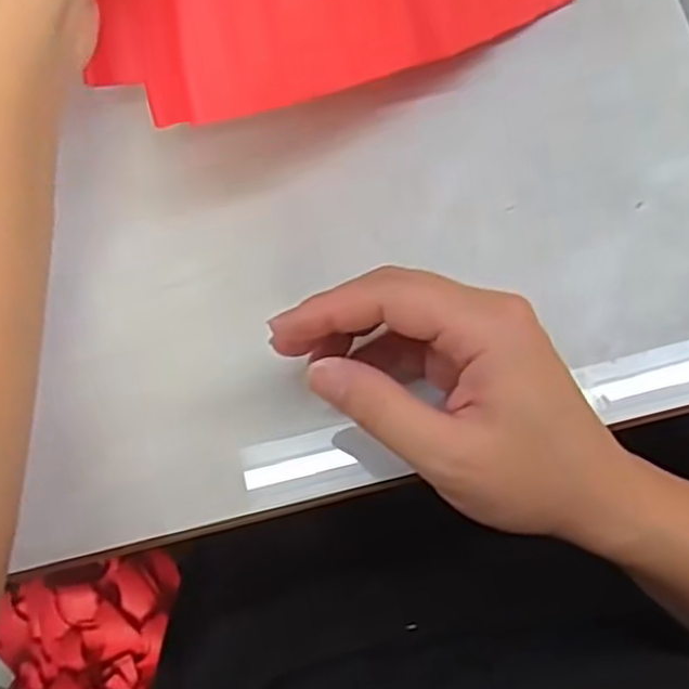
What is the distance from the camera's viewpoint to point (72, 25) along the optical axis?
0.239 metres

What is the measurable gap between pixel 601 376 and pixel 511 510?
90 millimetres

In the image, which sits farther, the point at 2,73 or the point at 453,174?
the point at 453,174

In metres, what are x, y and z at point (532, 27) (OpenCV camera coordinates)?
(0.088, -0.146, 0.357)

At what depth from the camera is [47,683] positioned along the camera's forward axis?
81.3cm

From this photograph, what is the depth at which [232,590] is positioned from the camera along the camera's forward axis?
46.0 centimetres

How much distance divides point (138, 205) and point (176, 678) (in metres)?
0.275

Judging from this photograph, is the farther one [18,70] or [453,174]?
[453,174]

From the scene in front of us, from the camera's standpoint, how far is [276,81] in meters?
0.296

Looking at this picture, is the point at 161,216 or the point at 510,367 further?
the point at 161,216

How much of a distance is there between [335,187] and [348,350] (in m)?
0.087

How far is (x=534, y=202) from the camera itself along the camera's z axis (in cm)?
33.0

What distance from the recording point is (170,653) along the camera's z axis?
471 millimetres

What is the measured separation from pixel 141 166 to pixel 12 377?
0.467 ft

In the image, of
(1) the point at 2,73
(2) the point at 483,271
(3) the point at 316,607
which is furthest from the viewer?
(3) the point at 316,607

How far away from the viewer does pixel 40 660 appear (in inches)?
32.61

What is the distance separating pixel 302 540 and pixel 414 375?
210 millimetres

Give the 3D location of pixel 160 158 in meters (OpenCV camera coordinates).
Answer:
(-0.080, -0.081, 0.348)

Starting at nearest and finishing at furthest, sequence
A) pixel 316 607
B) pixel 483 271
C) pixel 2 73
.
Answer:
pixel 2 73, pixel 483 271, pixel 316 607

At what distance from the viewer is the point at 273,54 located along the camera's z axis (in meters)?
0.293

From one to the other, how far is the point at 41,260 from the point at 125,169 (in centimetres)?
11.6

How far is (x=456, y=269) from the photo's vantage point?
319mm

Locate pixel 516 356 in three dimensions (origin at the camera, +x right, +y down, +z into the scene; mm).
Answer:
(54, 4, 236)
